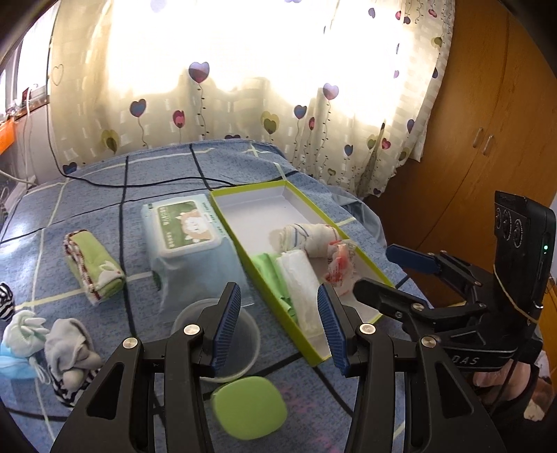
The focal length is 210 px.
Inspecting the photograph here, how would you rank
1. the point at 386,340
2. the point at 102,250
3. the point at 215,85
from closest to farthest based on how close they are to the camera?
the point at 386,340
the point at 102,250
the point at 215,85

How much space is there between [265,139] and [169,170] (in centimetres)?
35.6

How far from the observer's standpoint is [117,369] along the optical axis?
1.89 inches

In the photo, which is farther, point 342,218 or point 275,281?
point 342,218

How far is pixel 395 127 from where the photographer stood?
71.1 cm

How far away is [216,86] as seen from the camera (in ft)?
1.453

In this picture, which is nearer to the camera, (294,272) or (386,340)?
(386,340)

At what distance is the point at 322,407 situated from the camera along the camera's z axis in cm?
16.1

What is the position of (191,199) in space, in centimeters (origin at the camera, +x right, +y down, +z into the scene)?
(-10.8, -4.3, 25.5)

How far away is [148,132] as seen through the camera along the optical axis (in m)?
0.426

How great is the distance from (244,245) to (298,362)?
0.170 m

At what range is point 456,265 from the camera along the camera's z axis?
0.494 ft

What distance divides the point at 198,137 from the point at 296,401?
2.077ft

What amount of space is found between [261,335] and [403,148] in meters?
0.921

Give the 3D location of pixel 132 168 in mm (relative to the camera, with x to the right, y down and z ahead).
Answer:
(-317, -143, 375)

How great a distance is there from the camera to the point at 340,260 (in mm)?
254

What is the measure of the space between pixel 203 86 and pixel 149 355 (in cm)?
60.5

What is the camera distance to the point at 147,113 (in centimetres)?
39.0

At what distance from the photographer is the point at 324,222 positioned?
0.345m

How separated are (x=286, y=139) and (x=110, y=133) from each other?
0.519m

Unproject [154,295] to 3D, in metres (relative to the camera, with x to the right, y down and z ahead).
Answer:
(-0.142, 0.071, 0.212)

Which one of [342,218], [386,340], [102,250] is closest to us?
[386,340]

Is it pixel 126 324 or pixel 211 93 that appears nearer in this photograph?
pixel 126 324
